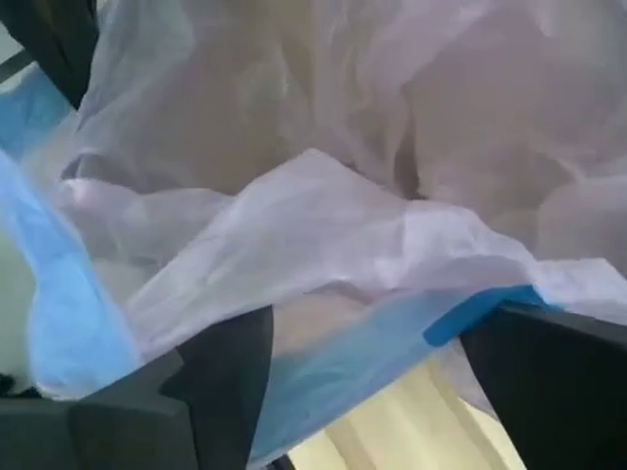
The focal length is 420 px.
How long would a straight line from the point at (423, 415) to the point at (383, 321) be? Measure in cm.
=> About 26 centimetres.
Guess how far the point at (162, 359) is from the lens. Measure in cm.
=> About 7 centimetres.
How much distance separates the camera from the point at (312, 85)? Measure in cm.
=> About 21 centimetres.
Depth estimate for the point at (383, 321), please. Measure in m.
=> About 0.10 metres.
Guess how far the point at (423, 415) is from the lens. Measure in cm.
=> About 33 centimetres.
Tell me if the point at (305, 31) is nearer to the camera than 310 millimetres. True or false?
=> True.
